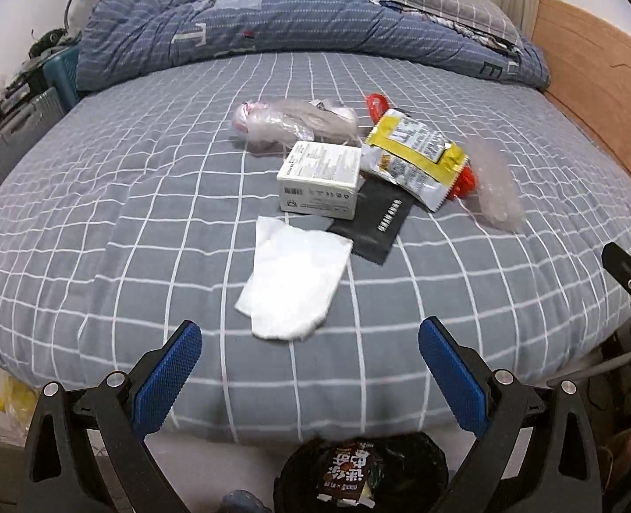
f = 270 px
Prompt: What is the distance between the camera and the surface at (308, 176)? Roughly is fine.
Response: Roughly 22 centimeters.

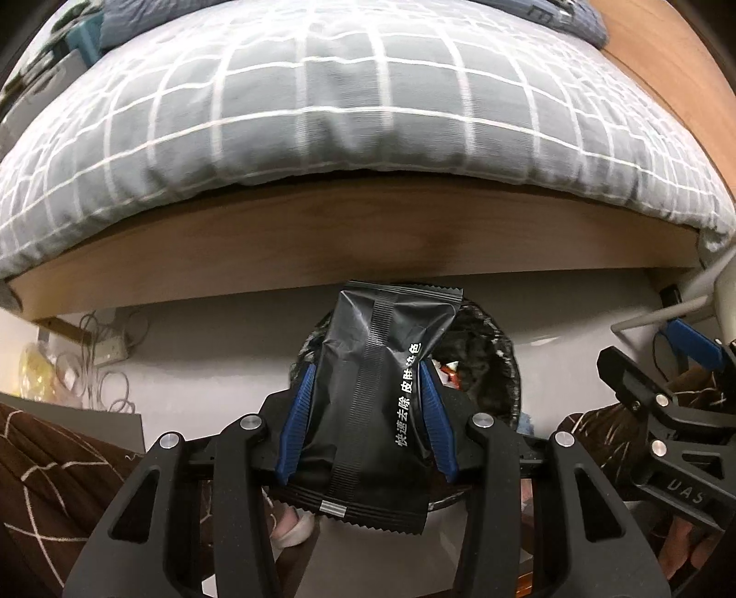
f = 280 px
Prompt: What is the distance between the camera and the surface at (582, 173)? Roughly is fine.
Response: Roughly 15 centimeters.

